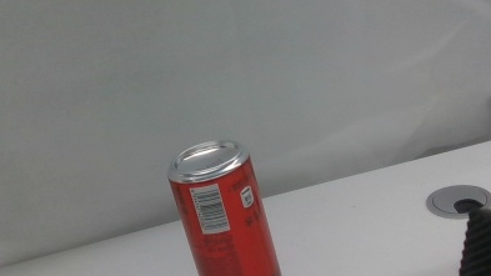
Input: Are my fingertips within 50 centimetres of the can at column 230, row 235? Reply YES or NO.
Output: YES
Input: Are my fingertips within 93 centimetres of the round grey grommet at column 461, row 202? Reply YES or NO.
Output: YES
